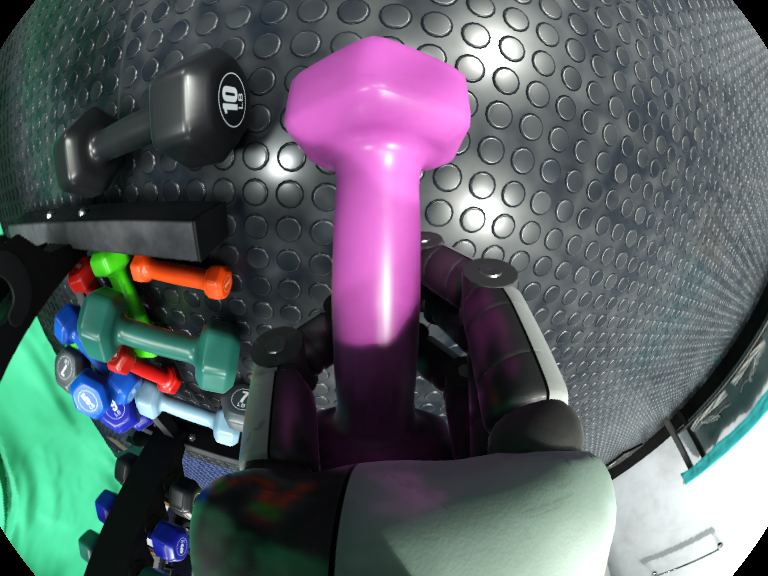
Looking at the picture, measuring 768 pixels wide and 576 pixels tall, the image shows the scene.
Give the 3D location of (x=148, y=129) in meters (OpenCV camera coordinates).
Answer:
(-0.184, -0.124, 0.130)

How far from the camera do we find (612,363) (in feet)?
1.323

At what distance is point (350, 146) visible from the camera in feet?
0.254

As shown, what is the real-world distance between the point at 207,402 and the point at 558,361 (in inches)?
25.27

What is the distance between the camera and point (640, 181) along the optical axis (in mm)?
213

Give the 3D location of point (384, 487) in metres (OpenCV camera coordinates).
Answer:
(0.000, 0.026, 0.029)

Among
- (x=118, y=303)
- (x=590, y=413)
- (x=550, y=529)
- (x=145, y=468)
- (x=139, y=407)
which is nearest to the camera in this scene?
(x=550, y=529)

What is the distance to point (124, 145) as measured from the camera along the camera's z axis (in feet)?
0.435

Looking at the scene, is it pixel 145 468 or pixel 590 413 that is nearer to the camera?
pixel 145 468

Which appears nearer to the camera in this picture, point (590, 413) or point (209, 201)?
point (209, 201)

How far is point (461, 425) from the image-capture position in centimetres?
8.4

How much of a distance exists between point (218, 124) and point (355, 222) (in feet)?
0.475

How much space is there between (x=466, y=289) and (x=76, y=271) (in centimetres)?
40.8

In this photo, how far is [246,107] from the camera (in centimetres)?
16.6

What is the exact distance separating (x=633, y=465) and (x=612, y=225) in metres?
2.255

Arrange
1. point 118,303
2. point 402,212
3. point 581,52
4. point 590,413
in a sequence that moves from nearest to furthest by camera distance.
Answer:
1. point 402,212
2. point 581,52
3. point 118,303
4. point 590,413

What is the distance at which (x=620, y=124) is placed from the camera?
181 mm

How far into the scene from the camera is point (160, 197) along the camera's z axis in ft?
0.707

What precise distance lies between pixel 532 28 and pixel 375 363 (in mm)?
301

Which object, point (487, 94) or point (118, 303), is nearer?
point (487, 94)

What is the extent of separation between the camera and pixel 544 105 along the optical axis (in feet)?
0.599

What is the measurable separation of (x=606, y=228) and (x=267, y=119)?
384 millimetres

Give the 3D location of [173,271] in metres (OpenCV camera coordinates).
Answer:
(-0.230, -0.018, 0.236)
